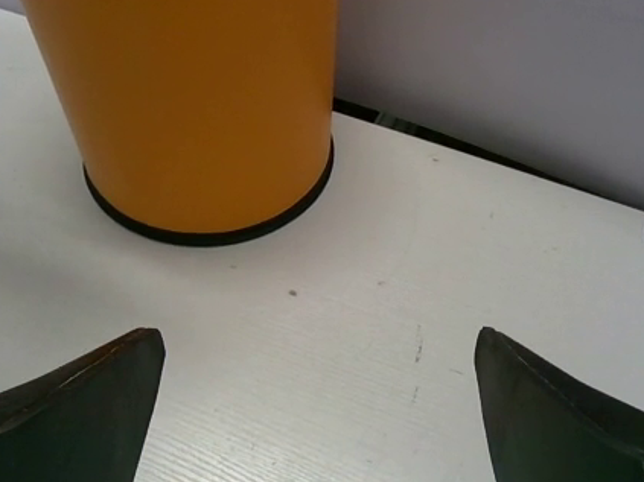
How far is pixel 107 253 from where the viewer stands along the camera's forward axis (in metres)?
0.503

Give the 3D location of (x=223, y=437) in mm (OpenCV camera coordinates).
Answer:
(-69, 138, 412)

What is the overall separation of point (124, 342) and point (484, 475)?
0.343 metres

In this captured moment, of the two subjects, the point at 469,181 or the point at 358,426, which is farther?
the point at 469,181

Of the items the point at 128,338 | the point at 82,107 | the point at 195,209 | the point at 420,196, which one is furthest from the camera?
the point at 420,196

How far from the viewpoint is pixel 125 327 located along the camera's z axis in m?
0.461

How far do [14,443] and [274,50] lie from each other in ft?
1.136

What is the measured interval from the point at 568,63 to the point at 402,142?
0.167 m

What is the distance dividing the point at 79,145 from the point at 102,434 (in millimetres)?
418

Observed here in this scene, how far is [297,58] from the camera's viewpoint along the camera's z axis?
1.365ft

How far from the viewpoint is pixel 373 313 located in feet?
1.565

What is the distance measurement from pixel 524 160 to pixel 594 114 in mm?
86

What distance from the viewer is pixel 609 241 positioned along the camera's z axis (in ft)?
1.751

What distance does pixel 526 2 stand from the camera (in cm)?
48.2

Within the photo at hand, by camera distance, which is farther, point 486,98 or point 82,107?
point 486,98

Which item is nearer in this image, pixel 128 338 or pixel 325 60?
pixel 128 338

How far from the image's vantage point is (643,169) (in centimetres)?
54.2

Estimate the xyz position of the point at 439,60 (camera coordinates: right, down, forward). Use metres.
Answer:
(0.108, -0.167, 0.557)

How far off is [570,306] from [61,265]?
42.2 centimetres

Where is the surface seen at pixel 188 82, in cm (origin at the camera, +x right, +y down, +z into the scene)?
(-8.5, -10.0, 38.7)

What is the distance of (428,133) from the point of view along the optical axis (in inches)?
24.41

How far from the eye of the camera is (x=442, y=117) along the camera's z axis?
60.3 cm

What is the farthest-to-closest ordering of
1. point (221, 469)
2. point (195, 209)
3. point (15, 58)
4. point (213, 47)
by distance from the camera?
point (15, 58)
point (195, 209)
point (221, 469)
point (213, 47)
